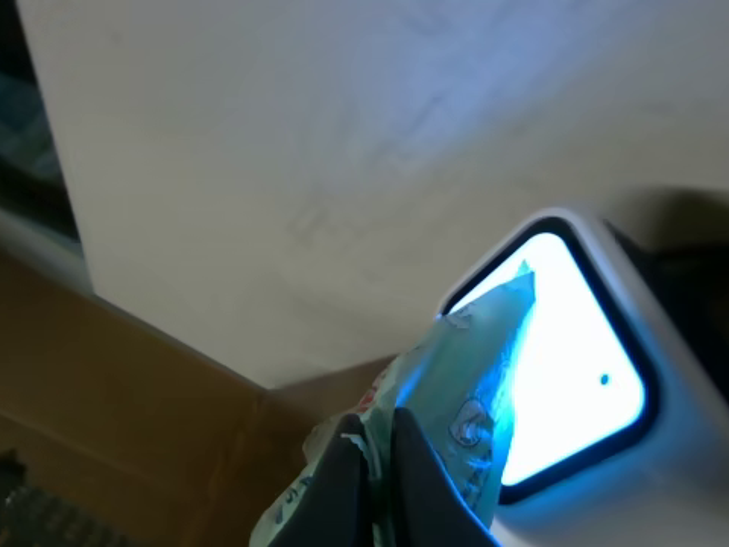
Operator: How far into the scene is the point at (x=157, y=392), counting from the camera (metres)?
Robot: Depth: 0.843m.
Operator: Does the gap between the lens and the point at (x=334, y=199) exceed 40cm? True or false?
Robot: false
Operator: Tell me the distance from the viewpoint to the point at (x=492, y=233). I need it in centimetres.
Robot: 25.0cm.
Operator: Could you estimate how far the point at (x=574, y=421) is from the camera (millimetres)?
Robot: It's 133mm away.
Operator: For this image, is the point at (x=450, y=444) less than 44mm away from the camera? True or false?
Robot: false
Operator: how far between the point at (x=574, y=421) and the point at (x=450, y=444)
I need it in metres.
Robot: roughly 0.051m
